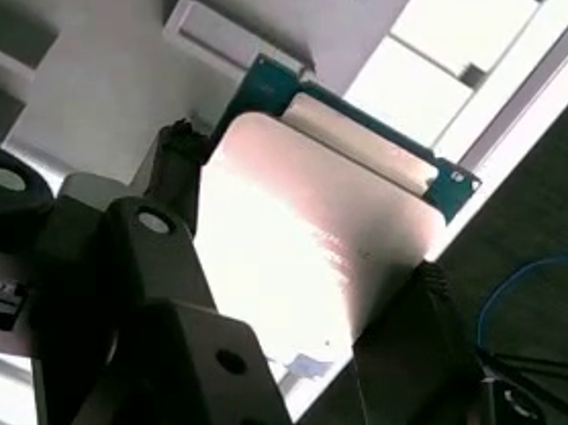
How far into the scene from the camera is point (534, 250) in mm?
1346

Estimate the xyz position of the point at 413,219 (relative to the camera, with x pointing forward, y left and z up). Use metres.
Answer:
(0.152, -0.024, -0.002)

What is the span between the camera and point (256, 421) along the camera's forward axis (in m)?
0.082

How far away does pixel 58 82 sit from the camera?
32.0 centimetres

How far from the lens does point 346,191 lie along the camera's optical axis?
15.0cm

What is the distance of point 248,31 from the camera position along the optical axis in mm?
309

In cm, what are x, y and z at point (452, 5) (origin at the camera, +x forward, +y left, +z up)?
(31.9, -6.3, 7.8)

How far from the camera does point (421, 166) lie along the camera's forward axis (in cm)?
15.6

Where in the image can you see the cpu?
[309,223]

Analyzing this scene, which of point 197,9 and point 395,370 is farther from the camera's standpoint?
point 197,9

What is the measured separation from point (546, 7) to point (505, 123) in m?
0.047

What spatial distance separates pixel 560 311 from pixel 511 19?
1171mm

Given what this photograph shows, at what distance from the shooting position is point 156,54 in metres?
0.317

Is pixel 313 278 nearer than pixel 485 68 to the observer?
Yes

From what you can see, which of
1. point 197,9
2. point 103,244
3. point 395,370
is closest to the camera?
point 103,244

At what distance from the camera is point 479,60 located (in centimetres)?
33.0

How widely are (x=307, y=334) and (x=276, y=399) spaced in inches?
2.72
